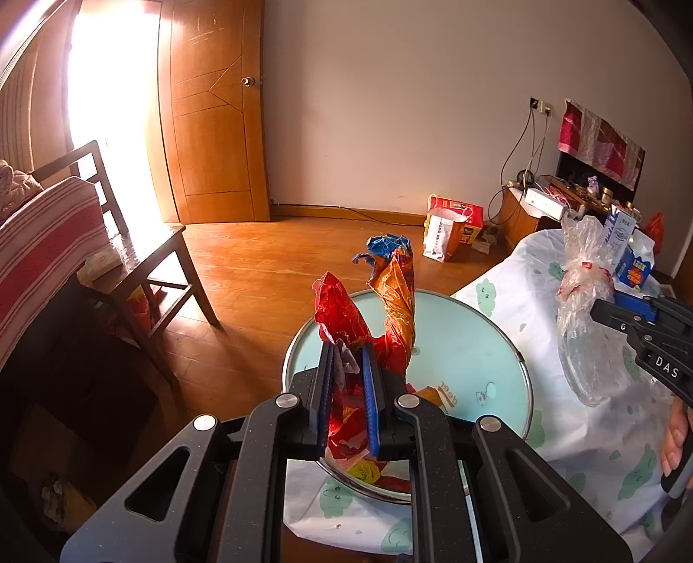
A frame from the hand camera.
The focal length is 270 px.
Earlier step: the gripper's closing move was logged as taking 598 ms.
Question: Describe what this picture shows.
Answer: A black gripper reaches toward colorful crumpled wrappers at a round glass-topped table in a room with a wooden floor, an open wooden door and a cloth-covered surface holding a clear plastic bag.

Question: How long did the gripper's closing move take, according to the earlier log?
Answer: 598 ms

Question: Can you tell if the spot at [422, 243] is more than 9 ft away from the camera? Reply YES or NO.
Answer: NO

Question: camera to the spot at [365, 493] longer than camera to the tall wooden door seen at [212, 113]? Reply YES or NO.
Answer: NO

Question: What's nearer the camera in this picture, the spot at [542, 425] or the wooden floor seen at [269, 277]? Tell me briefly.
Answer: The spot at [542, 425], by the look of it.

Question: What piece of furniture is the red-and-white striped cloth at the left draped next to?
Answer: A wooden chair

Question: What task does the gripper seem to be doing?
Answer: Picking up crumpled wrappers

